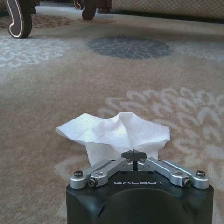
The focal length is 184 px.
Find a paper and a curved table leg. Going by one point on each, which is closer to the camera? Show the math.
Paper: pixel (114, 133), depth ≈ 26.5 cm
Curved table leg: pixel (18, 21), depth ≈ 74.9 cm
Comparison: 26.5 < 74.9
Closer to the camera: paper
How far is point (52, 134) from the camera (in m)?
0.288
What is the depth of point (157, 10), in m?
1.615
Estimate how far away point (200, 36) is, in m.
1.035
